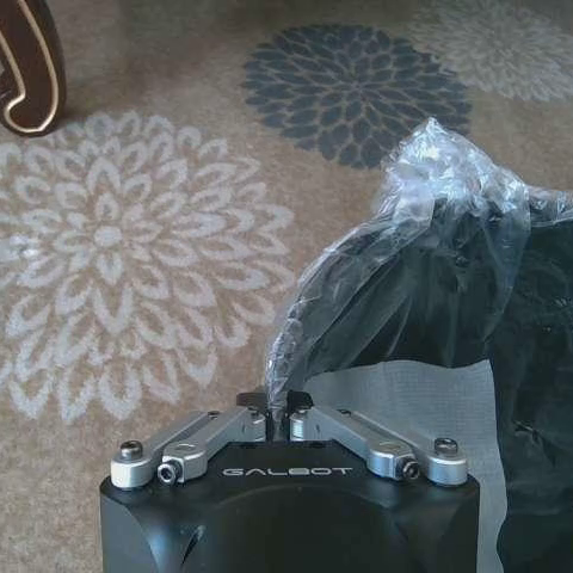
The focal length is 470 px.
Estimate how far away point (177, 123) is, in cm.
67.8
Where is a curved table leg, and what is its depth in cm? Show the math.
Pixel: (25, 66)
Opposite edges: (4, 68), (62, 57)
Size in pixels = sqrt((62 - 4)^2 + (68 - 57)^2) = 59 px
Physical size ≈ 7.0 cm
Distance from the camera = focal length * physical size / size in pixels = 470 * 7.0 / 59 = 55.8 cm
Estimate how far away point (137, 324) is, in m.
0.507
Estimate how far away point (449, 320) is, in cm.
22.5
